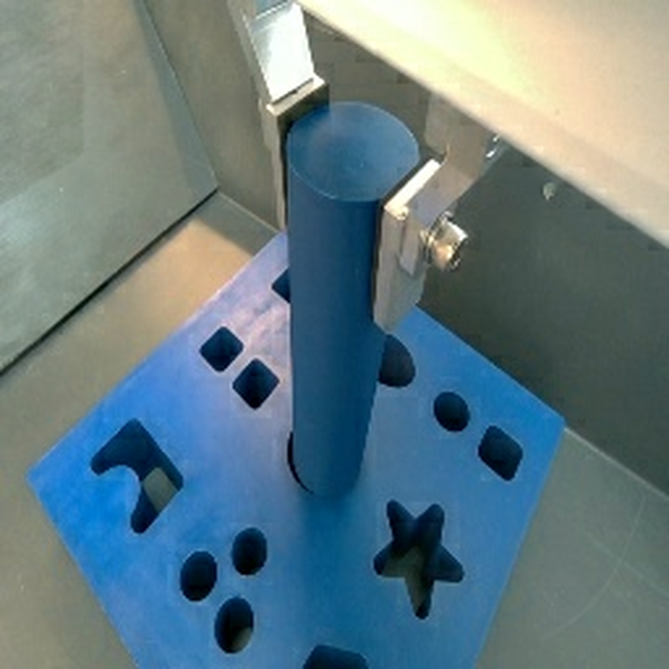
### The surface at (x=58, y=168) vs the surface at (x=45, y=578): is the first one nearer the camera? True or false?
false

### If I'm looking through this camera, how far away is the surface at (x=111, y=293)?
36.6 centimetres

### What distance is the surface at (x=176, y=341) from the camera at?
27.8 centimetres

